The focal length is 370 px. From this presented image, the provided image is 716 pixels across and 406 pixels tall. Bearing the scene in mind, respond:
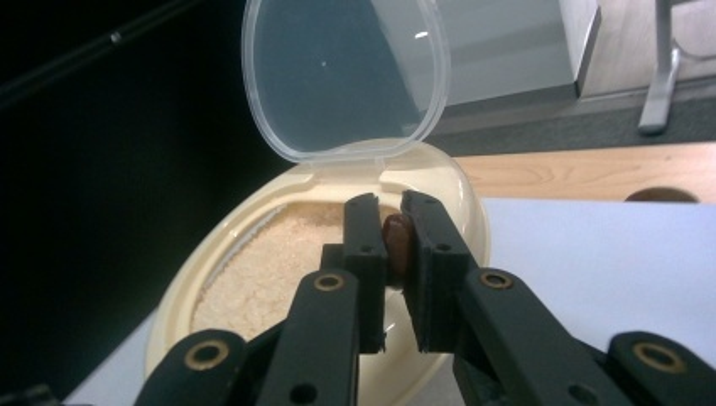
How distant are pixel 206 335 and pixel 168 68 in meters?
1.304

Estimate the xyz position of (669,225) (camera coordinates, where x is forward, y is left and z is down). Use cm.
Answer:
(26.8, -23.0, 1.7)

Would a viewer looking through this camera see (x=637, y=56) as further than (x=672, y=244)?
Yes

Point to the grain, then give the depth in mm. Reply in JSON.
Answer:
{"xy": [274, 271], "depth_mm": 222}

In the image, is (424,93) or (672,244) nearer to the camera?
(424,93)

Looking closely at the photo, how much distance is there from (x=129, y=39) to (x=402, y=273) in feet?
4.209

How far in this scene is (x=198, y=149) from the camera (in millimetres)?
1229

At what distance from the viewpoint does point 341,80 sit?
0.721ft

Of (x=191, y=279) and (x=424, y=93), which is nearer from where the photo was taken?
(x=424, y=93)

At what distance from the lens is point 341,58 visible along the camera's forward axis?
21.4 centimetres

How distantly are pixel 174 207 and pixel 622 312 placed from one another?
1.219m

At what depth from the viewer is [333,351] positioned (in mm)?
54

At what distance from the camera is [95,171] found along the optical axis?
102.3 centimetres

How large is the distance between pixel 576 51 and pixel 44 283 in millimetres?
2021

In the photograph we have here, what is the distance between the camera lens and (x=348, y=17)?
7.85 inches

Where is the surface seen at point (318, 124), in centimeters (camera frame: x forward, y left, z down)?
(24.9, 2.6, -5.3)

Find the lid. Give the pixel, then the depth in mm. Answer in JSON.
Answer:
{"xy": [345, 71], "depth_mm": 216}

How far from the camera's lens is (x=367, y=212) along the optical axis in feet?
0.344

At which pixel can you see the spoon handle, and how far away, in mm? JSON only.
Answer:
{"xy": [395, 241], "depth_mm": 93}

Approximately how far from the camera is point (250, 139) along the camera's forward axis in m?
1.372
